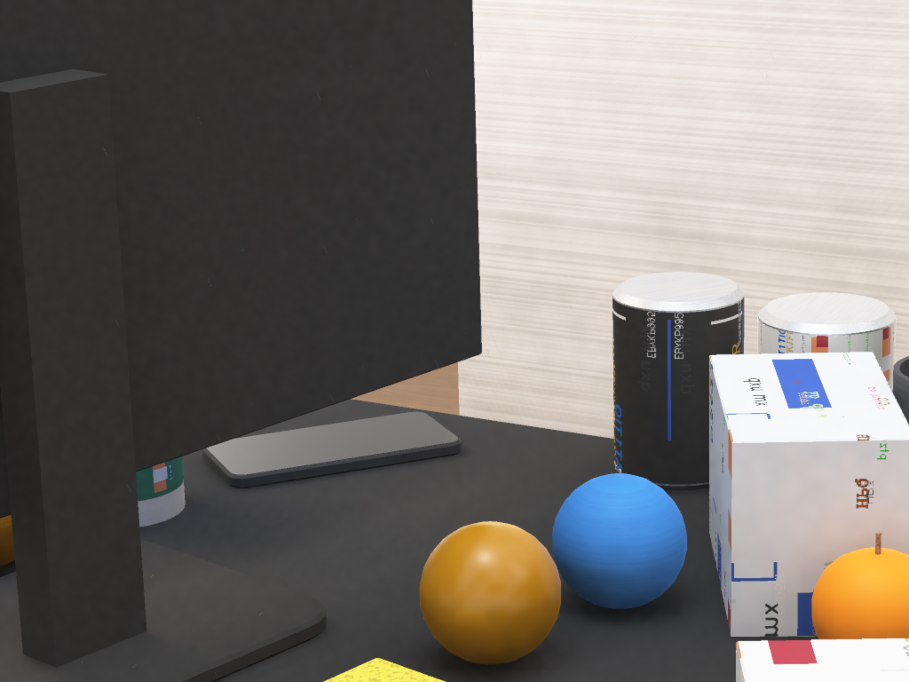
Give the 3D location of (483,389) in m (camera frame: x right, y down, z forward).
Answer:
(0.023, 0.038, 1.881)

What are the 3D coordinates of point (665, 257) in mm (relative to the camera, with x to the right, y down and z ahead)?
(155, -62, 1770)

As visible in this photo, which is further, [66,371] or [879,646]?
[66,371]

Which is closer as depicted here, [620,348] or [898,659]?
[898,659]

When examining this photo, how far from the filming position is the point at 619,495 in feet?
3.827

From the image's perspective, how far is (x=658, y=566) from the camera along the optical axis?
1.162 m

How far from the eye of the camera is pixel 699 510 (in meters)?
1.325

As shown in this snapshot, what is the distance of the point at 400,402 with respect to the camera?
13.333ft

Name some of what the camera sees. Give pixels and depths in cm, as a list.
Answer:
- box (800, 479): 113.0 cm
- phone (330, 449): 141.7 cm

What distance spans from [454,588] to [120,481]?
0.166m

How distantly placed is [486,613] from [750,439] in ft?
0.492

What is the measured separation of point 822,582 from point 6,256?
0.399 meters

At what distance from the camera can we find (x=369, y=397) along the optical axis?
4098 mm

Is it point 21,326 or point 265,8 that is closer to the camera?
point 21,326

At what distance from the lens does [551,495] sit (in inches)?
53.35

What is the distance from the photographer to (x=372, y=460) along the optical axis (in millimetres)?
1405

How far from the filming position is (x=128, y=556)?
1.140 meters

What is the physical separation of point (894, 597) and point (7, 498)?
0.408 meters
